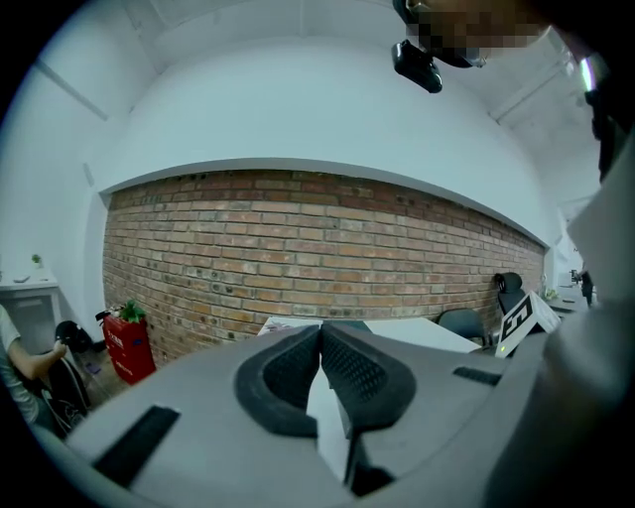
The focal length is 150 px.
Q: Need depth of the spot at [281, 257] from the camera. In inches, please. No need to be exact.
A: roughly 26 inches
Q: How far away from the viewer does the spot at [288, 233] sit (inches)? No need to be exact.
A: roughly 26 inches
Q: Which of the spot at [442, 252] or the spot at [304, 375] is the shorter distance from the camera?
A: the spot at [304, 375]
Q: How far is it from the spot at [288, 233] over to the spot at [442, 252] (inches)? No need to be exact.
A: roughly 33 inches
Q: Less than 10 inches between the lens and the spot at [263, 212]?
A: nope
